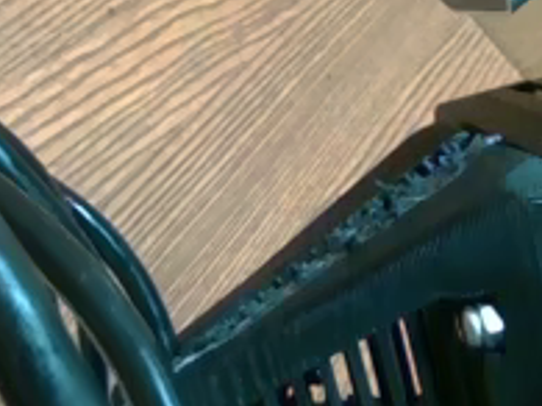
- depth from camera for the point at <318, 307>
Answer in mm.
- approx. 131 millimeters
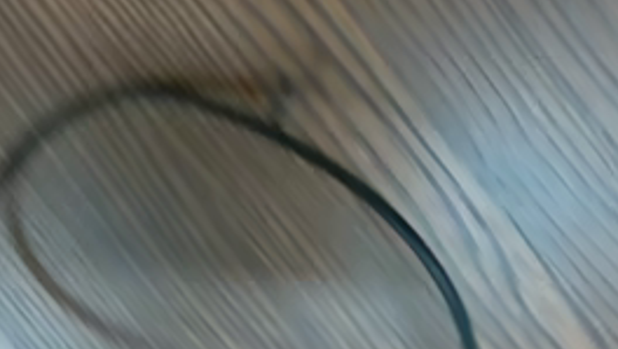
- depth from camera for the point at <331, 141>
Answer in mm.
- approx. 252 millimeters
